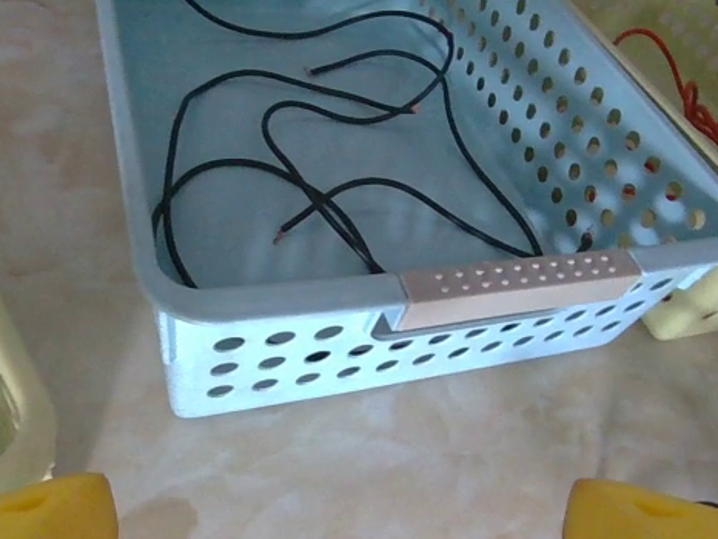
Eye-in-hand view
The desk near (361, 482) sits 20.8 cm from the camera.
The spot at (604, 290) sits 18.4 cm from the camera.
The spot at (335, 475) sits 20.8 cm from the camera.
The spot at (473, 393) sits 24.3 cm from the camera.
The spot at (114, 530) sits 9.2 cm from the camera.
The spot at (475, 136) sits 34.2 cm from the camera.
